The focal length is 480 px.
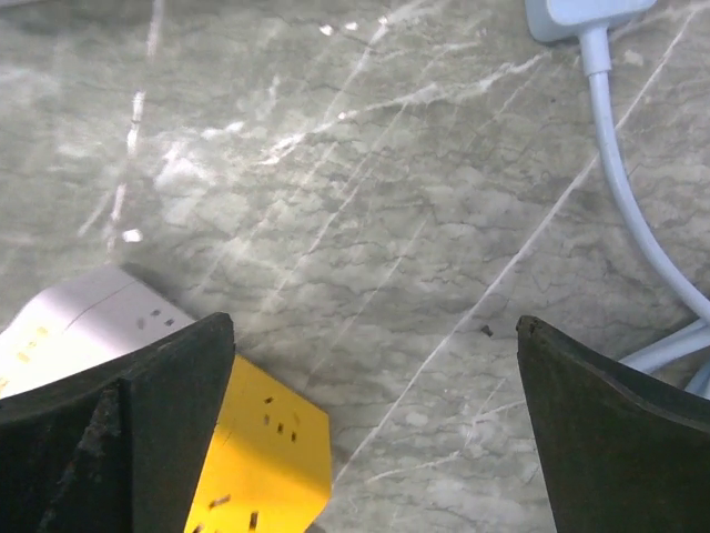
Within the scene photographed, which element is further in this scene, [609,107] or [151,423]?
[609,107]

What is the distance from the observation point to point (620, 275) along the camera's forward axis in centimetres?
21.1

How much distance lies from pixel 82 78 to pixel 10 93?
3.1cm

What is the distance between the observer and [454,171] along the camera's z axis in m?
0.208

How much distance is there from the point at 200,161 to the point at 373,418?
13.9 centimetres

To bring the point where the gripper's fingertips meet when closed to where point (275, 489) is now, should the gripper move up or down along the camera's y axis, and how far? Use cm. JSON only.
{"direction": "down", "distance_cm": 5.7}

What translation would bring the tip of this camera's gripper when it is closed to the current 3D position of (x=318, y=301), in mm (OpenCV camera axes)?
(-22, -2, 69)

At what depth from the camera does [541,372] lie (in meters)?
0.119

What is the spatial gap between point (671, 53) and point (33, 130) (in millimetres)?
276

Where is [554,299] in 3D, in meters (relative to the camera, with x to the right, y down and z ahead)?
(0.091, 0.015, 0.214)

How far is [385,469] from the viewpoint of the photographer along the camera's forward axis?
0.229m

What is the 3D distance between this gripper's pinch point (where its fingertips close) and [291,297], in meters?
0.077

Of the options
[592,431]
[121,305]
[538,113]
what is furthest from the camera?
[538,113]

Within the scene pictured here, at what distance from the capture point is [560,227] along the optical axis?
0.686 ft

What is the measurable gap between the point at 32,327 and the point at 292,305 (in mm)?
95

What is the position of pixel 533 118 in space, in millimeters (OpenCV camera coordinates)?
(77, -64, 203)

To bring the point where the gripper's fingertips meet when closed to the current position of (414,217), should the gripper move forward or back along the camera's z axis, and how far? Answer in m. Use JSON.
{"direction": "forward", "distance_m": 0.062}

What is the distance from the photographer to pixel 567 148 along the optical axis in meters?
0.204

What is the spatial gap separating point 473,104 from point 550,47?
41 millimetres

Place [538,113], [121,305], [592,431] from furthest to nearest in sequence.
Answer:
1. [538,113]
2. [121,305]
3. [592,431]

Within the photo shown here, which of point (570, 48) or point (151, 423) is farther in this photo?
point (570, 48)

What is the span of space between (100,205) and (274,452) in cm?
13.1

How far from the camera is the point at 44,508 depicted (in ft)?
0.239

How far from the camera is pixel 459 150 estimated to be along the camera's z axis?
20.6 centimetres

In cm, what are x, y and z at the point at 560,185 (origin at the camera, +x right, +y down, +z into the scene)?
(9.1, -3.6, 20.6)

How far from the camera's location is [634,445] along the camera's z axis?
73 millimetres

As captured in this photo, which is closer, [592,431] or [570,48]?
[592,431]
